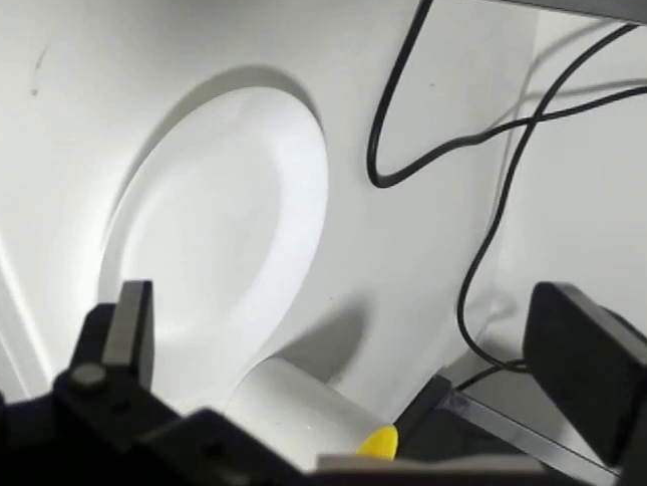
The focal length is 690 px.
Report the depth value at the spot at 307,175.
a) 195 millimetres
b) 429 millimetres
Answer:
b
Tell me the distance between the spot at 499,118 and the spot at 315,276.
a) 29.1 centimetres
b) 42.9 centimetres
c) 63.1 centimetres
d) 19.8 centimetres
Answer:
a
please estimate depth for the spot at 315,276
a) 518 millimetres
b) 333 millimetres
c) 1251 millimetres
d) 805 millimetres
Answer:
a
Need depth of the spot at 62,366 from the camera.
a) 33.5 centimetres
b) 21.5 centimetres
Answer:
a
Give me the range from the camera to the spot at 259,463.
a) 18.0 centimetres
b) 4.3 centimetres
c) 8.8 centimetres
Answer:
c
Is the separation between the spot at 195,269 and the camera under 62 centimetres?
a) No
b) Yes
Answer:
b
